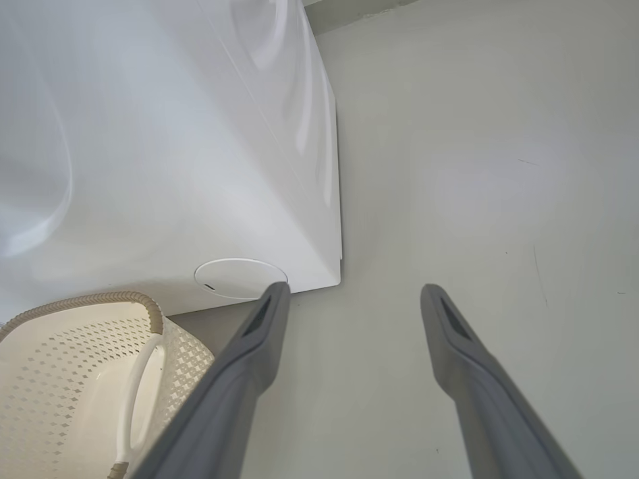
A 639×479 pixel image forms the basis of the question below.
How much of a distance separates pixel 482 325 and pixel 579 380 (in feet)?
0.320

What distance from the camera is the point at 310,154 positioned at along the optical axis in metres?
0.390

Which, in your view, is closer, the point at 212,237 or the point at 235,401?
the point at 235,401

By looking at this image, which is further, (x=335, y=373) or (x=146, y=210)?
(x=335, y=373)

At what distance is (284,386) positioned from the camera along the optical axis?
0.398m

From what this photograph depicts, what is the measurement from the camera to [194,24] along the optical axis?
19.7 centimetres

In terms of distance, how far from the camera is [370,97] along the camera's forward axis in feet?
2.065

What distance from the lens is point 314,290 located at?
1.478 feet

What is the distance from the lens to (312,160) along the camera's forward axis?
39.1 cm

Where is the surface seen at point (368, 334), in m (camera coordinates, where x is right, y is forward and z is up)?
(0.059, 0.389, -0.114)

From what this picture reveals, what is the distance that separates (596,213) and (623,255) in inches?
2.31

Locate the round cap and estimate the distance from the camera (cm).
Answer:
(240, 277), 39.9 cm

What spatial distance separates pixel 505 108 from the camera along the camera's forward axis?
489 mm

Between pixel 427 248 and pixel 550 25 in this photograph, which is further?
pixel 550 25

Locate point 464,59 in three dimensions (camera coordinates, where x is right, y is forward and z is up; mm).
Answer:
(272, 587, 339)

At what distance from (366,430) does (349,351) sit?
3.32 inches

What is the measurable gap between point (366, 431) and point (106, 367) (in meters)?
0.414

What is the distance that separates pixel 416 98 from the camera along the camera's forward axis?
578mm
